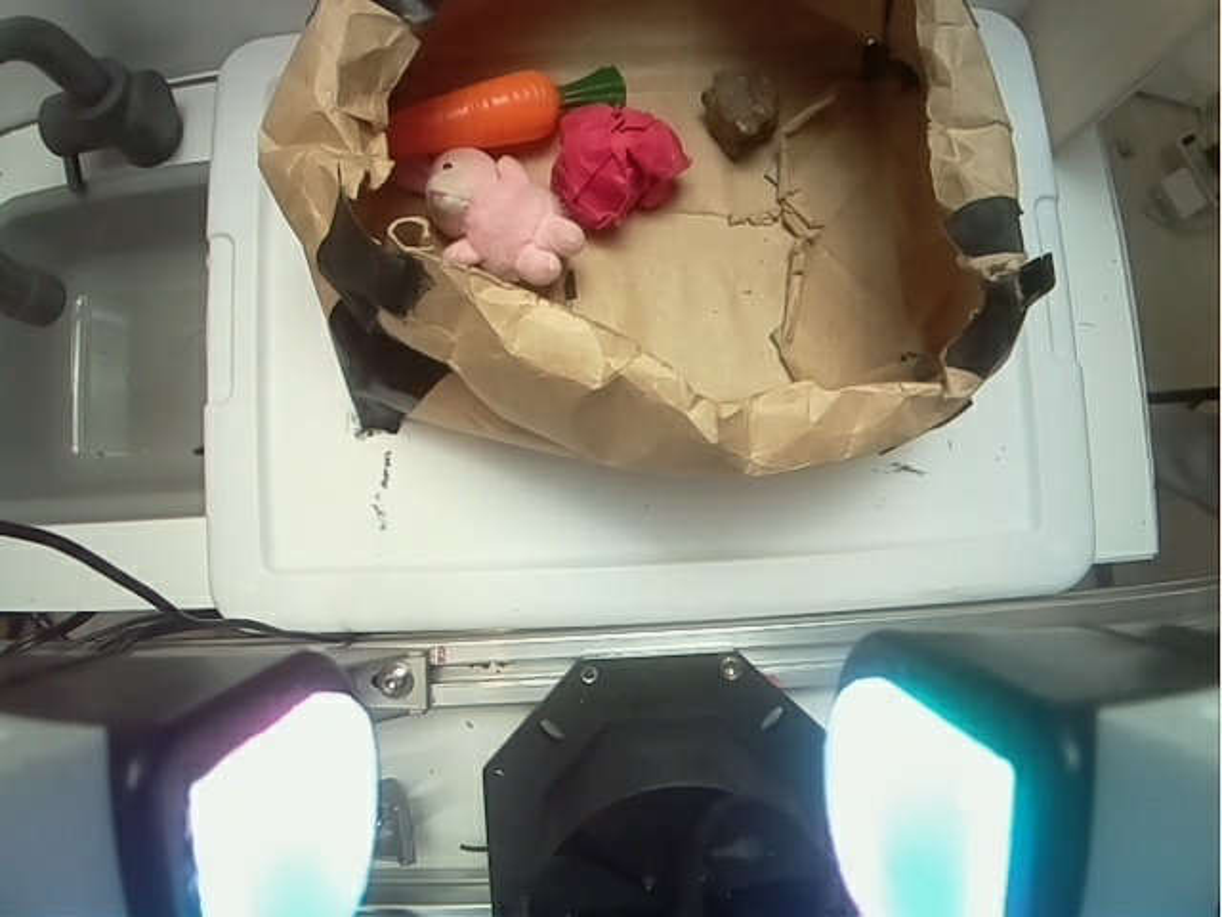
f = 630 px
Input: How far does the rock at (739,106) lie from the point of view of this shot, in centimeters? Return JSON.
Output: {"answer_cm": 27.7}
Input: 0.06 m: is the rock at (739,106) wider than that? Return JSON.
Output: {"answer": false}
